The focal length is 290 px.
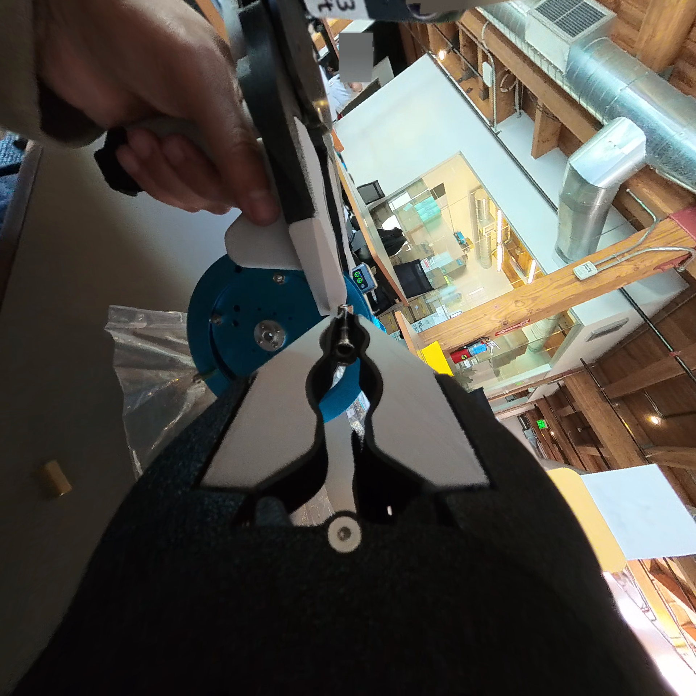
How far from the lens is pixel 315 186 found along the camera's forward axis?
5.28 inches

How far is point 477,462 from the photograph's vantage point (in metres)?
0.068

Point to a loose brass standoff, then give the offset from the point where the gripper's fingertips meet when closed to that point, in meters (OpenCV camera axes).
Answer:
(56, 480), offset (-0.125, 0.072, -0.026)

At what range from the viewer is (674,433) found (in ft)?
15.315

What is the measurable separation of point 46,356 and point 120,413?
44mm

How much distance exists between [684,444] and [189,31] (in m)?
7.099

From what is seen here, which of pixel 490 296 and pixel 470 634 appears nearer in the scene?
pixel 470 634

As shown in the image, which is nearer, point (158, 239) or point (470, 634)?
point (470, 634)

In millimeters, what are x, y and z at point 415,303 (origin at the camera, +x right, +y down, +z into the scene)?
(1099, -722, 4748)

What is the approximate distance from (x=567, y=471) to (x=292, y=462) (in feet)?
4.606

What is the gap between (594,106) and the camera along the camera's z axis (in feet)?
8.017

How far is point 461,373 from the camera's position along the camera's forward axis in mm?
4519

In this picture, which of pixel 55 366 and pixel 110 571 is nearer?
pixel 110 571

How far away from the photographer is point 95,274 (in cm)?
18.4

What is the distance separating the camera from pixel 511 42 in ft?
11.212

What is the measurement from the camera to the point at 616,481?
1.013 m

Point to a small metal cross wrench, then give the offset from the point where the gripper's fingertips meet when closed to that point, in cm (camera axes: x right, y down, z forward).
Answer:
(343, 339), offset (-0.1, 1.1, -2.2)

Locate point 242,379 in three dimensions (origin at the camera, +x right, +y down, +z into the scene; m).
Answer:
(-0.034, 0.010, 0.093)

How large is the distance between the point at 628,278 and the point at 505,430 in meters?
3.264
